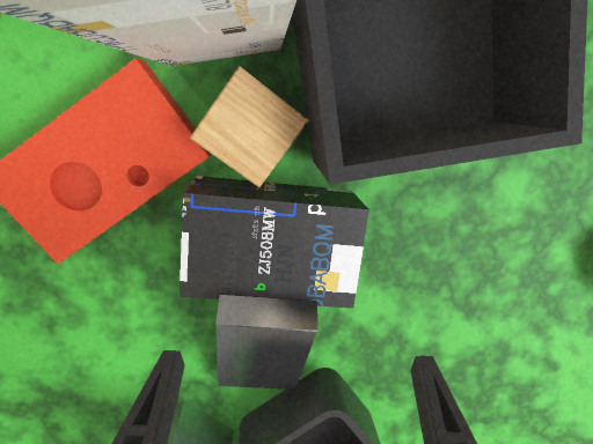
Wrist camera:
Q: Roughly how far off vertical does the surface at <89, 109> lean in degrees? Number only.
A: 90
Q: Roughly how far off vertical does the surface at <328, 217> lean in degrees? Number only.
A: 90
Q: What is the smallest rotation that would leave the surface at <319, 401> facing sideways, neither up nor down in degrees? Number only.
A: 0
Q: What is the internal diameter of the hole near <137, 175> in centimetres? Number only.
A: 1
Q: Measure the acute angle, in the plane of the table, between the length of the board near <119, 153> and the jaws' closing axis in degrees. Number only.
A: 35
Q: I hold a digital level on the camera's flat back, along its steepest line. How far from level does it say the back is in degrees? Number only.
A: 17
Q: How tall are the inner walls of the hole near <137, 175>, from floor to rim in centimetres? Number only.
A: 1
